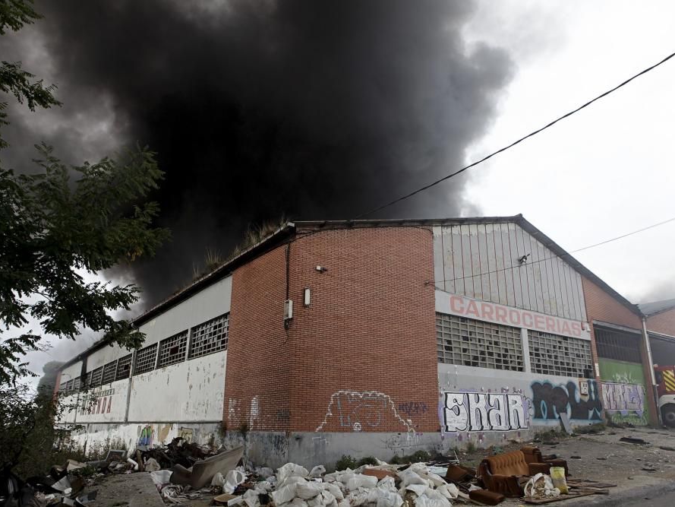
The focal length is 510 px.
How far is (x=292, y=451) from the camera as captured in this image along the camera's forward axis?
38.7 feet

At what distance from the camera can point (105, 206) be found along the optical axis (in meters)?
7.40

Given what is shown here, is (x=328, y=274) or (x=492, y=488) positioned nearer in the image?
(x=492, y=488)

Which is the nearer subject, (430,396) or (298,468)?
(298,468)

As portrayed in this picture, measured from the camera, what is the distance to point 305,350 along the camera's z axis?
12.5 m

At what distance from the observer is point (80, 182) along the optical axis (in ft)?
23.9

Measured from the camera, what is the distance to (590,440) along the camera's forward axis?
16.6 metres

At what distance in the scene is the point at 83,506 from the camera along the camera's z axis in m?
7.67

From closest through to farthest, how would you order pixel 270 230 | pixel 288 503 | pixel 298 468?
pixel 288 503 < pixel 298 468 < pixel 270 230

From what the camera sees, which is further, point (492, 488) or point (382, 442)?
point (382, 442)

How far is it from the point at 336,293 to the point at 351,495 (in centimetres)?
562

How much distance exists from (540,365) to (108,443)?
65.5ft

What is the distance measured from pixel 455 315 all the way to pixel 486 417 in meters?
3.22

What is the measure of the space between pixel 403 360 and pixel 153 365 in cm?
1250

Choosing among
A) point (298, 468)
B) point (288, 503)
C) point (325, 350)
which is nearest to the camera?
point (288, 503)

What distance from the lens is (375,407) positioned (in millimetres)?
13126

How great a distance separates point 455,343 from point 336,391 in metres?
4.84

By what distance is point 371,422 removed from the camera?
1292cm

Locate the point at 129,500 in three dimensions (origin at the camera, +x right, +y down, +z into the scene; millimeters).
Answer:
(-3395, 4029, 8304)

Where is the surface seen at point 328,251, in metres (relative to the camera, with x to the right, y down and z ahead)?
(-0.24, -0.06, 13.57)

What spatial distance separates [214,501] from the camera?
31.0 feet

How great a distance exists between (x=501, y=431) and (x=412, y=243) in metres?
6.50

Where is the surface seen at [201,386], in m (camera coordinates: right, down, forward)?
(-4.54, 4.45, 17.00)
